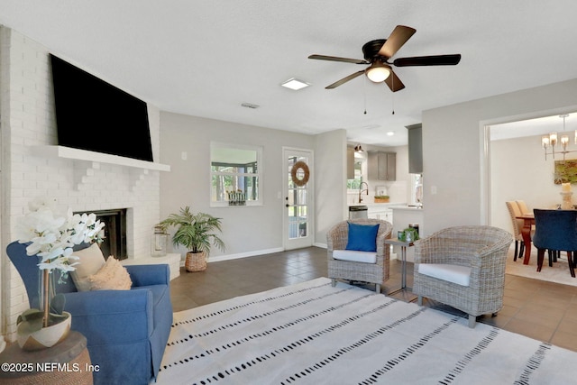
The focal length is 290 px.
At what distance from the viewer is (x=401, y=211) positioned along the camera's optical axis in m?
5.21

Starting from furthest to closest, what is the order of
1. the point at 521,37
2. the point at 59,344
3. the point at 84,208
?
1. the point at 84,208
2. the point at 521,37
3. the point at 59,344

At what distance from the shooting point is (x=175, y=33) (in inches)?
96.0

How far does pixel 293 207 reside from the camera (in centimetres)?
632

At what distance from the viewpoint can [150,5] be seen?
2.08 metres

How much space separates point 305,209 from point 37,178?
4.71m

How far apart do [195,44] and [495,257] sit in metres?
3.30

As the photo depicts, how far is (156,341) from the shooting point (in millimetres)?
1935

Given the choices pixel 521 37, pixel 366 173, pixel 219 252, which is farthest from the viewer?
pixel 366 173

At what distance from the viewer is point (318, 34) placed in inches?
96.4

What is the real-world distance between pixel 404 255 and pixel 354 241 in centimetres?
61

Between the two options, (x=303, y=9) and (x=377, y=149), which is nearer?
(x=303, y=9)

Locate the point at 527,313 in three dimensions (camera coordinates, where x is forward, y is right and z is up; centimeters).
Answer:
(291, 237, -120)

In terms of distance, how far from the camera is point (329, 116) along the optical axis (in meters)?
5.04

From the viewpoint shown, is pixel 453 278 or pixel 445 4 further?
pixel 453 278

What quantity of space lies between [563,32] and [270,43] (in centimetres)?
243

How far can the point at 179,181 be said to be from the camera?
4.80 meters

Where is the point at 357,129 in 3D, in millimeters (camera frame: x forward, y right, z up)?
(6082, 1431, 1309)

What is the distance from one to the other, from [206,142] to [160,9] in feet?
10.0

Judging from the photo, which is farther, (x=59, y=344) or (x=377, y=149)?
(x=377, y=149)

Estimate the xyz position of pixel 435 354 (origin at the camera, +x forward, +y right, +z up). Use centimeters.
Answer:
(217, 108, -120)

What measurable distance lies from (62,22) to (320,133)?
4.87 metres

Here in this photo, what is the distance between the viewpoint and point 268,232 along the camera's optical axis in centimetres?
586
